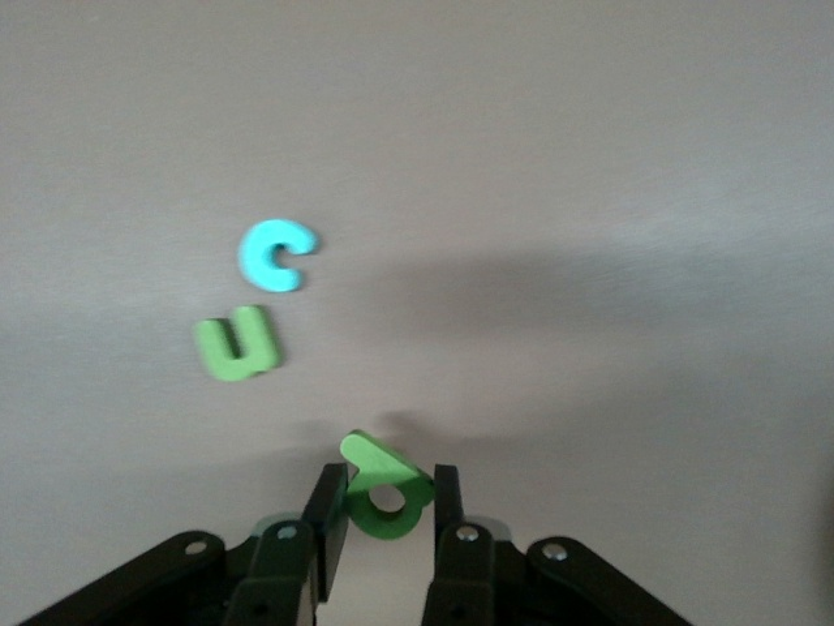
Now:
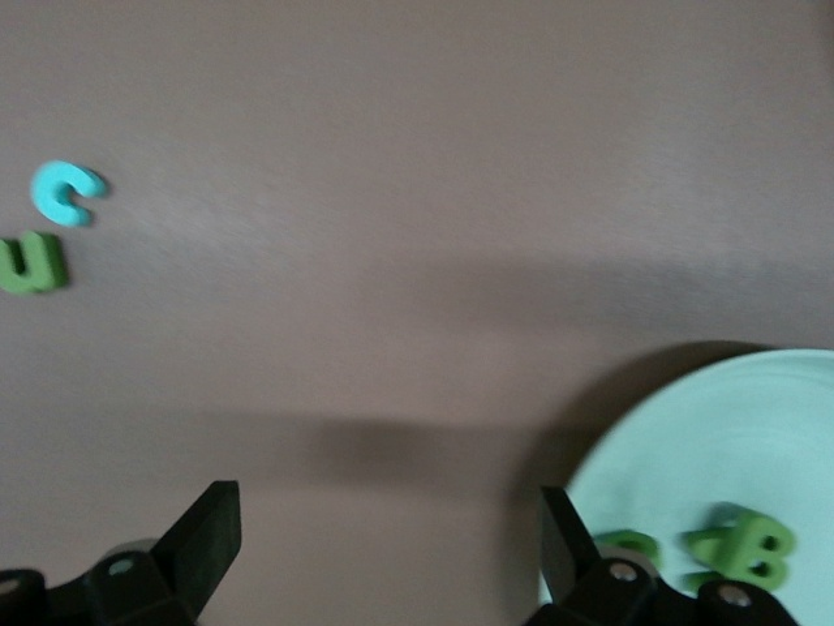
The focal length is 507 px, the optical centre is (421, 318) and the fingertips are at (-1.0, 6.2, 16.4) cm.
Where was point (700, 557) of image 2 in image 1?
out of view
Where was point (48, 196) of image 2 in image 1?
[260, 262]
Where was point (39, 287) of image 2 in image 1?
[258, 368]
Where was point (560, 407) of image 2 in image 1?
out of view
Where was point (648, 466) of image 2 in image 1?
out of view
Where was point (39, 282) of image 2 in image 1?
[258, 362]
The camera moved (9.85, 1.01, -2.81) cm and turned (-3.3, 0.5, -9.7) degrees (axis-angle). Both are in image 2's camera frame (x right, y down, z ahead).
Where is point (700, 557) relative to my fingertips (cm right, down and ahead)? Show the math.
In image 1: out of view, so can't triangulate
Depth ≈ 22.3 cm
Right of the camera ≈ 12.4 cm
Down from the camera ≈ 10.6 cm
From the fingertips = (right, down, depth) - fingertips = (12.4, 10.6, 22.3) - (-1.0, 6.2, 16.4) = (13.4, 4.4, 5.9) cm
Would closing now pinch that exact spot? no
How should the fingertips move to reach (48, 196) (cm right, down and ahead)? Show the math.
In image 1: (260, 262)
Lens distortion: small
Without the rotation = (260, 262) rotated by (3.3, -0.5, 9.7) degrees = (268, 205)
Shift in x = 268 - 48 = 220 px
Pixels from centre = 268 - 421 = -153 px
Depth = (focal length · move right - pixels from centre · move ahead) / shift = (507 · 9.85 - (-153) · (-2.81)) / 220 = (4993.95 - 429.93) / 220 = 4564.02 / 220 = 20.7 cm
Right of the camera ≈ -15.4 cm
Down from the camera ≈ -5.1 cm
From the fingertips = (right, down, depth) - fingertips = (-15.4, -5.1, 20.7) - (-1.0, 6.2, 16.4) = (-14.4, -11.3, 4.3) cm
Would closing now pinch that exact spot? no
